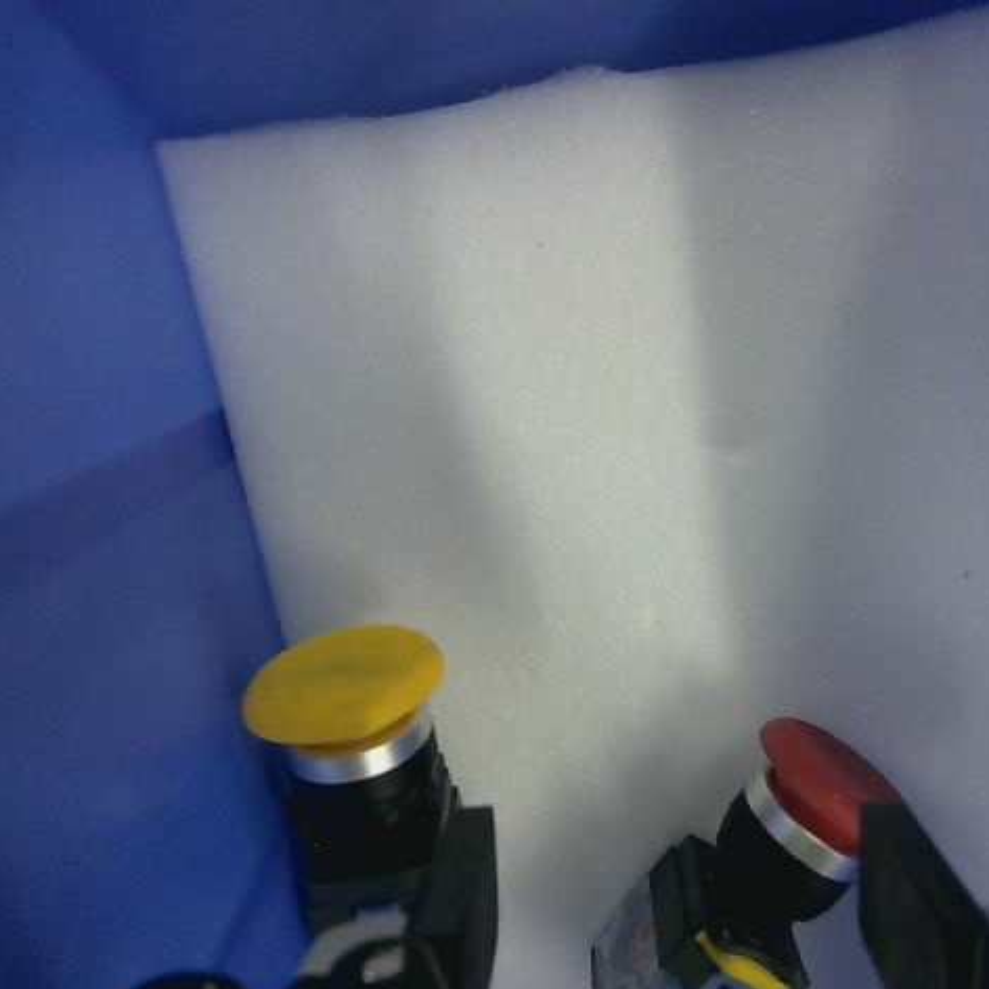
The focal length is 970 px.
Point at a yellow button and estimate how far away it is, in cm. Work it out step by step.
Position in the image: (336, 690)
Endpoints: (247, 719), (441, 654)
Apparent span = √((441 − 247)² + (719 − 654)²) = 205 px
True span ≈ 3.8 cm
Distance = focal length × true span / apparent span = 970 × 3.8 / 205 = 18.0 cm
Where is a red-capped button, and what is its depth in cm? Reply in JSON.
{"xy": [820, 780], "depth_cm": 20.1}
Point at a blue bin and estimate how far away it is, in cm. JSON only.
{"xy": [107, 853], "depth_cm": 14.1}
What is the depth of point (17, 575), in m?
0.132
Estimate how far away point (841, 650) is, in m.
0.223
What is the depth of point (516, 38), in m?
0.180
